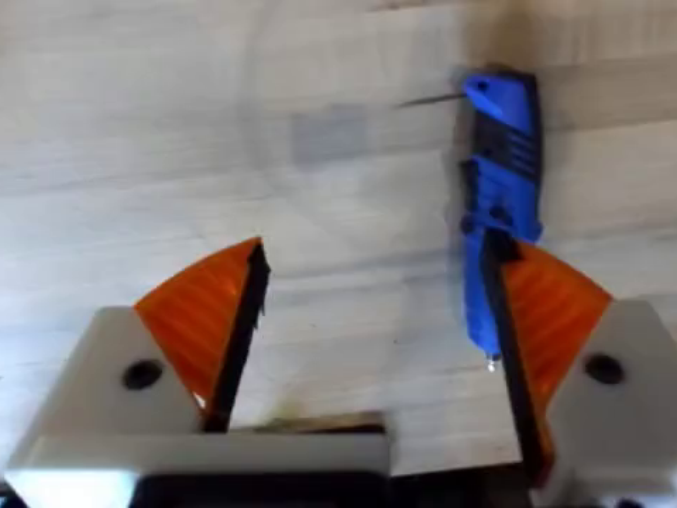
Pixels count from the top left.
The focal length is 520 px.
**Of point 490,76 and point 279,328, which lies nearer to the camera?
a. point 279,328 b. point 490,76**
b. point 490,76

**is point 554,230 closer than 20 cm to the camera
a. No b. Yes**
a. No

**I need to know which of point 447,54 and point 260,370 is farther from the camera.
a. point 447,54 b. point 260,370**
b. point 260,370

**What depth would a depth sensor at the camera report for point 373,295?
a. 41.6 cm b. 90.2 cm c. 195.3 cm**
a. 41.6 cm

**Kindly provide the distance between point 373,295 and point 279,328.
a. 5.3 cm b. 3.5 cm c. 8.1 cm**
c. 8.1 cm

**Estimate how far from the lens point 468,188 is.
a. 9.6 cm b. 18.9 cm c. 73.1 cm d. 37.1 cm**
d. 37.1 cm

